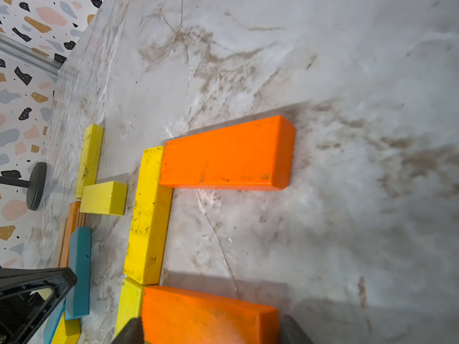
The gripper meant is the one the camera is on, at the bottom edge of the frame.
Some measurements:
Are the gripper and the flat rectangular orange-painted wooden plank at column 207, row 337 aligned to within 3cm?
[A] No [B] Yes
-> B
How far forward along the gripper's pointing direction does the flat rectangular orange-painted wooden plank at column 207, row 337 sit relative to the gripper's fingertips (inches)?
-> 0.2in
